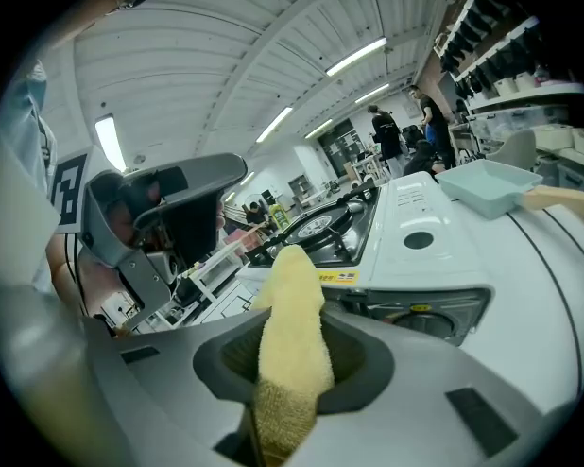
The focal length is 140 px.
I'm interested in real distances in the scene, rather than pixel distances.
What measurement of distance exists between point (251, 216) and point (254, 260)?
10.665 ft

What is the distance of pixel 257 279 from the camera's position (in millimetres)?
219

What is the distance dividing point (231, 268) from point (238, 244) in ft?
5.57

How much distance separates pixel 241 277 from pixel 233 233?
3.78 metres

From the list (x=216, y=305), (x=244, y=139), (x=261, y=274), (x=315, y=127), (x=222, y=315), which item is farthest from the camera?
(x=315, y=127)

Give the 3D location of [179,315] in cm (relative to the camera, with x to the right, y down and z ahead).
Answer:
(-221.7, 157.6, 213.9)

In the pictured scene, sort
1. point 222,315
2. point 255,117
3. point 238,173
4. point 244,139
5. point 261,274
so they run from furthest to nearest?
point 244,139 > point 255,117 > point 222,315 > point 261,274 > point 238,173

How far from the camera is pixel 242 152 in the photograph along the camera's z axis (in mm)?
4400

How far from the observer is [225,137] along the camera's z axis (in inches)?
116.87

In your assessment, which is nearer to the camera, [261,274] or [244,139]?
[261,274]

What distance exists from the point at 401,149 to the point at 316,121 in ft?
13.41

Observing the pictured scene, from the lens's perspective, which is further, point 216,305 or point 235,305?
point 216,305

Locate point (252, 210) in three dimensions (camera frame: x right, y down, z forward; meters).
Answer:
(-0.927, -0.549, 3.309)

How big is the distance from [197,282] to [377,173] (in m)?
4.20

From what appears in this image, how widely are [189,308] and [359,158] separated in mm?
5377

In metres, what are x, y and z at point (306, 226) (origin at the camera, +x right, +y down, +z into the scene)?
(0.029, -0.014, 0.282)

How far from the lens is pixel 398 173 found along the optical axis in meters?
1.84

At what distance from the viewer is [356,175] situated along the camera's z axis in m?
3.43

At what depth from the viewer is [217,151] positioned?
3.39 m

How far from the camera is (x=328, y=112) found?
413.9 cm

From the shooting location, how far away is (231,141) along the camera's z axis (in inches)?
129.70

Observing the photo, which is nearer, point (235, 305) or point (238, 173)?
point (238, 173)

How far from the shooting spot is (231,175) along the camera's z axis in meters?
0.11
